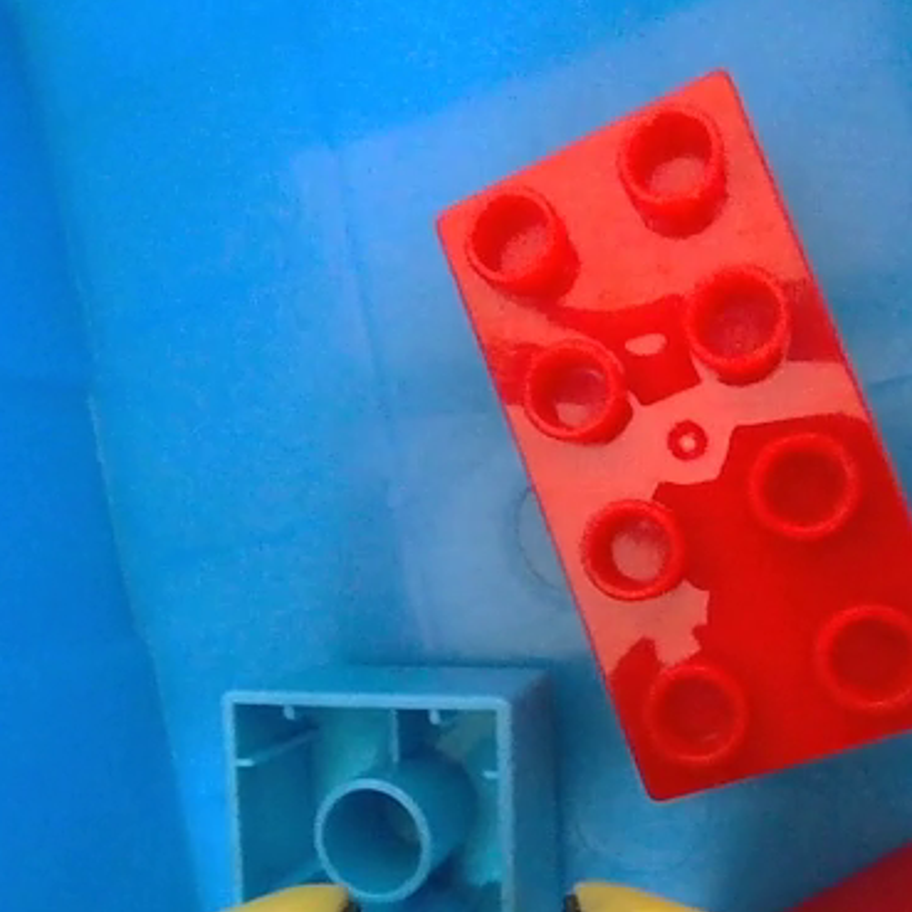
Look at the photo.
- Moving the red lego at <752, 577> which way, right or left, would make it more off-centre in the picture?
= right
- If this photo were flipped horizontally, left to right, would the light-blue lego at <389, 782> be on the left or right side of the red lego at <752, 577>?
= right
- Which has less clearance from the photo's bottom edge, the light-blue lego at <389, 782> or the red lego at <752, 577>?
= the light-blue lego
